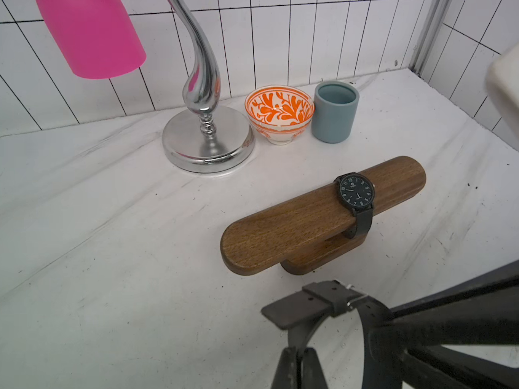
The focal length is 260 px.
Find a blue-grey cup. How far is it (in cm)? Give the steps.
Position in the image: (334, 112)
Opposite edges: (314, 109), (354, 115)
Apparent size = √((354 − 314)² + (115 − 109)²) = 40 px
Actual size ≈ 6.6 cm
Depth = focal length × actual size / apparent size = 260 × 6.6 / 40 = 42.9 cm
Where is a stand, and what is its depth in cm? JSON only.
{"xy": [292, 226], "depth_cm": 25.2}
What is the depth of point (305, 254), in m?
0.30
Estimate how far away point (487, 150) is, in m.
0.48
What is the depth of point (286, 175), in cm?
40.2
